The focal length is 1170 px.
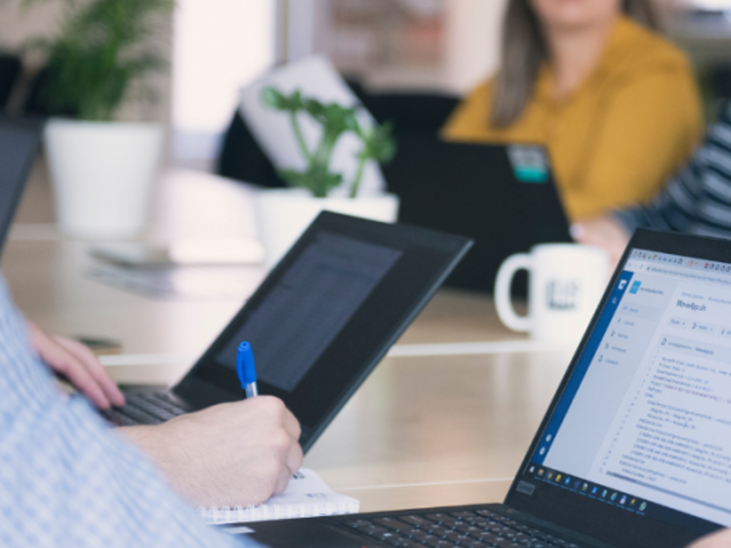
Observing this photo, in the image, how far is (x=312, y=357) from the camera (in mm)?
1013

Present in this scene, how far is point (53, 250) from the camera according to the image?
7.35 ft

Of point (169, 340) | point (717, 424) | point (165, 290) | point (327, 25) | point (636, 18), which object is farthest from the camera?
point (327, 25)

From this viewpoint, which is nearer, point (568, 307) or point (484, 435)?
point (484, 435)

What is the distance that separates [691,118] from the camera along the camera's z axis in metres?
2.47

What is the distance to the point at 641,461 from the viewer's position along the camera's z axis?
71 centimetres

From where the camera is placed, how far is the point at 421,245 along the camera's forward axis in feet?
3.35

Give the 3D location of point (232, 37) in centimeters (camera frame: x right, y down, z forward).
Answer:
(-88, -156, 778)

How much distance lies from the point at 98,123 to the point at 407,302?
1551mm

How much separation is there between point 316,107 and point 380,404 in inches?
20.5

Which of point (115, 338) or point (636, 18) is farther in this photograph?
point (636, 18)

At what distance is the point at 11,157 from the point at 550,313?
88 centimetres

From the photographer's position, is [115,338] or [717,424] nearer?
[717,424]

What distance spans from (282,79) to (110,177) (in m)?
0.46

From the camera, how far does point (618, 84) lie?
2.44 metres

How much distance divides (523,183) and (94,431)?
1252 millimetres

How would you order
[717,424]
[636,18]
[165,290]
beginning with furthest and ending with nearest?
[636,18], [165,290], [717,424]

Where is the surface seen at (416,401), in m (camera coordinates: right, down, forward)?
(0.05, 0.13, 1.19)

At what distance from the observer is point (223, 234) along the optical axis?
2.42 meters

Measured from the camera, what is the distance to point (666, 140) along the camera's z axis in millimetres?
2412

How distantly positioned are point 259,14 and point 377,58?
955 millimetres

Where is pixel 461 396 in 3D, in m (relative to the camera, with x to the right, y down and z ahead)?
(0.10, 0.13, 1.21)

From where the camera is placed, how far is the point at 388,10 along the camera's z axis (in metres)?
7.23
